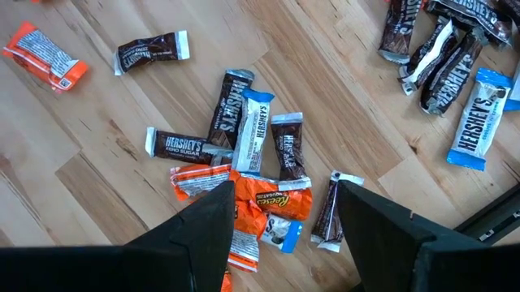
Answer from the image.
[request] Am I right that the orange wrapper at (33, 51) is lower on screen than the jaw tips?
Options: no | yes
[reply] no
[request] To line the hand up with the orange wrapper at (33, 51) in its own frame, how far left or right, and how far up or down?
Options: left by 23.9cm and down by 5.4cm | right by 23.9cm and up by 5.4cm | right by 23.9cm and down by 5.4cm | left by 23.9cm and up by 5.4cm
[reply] left by 23.9cm and up by 5.4cm
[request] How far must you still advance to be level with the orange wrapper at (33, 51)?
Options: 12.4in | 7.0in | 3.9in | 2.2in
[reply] 7.0in
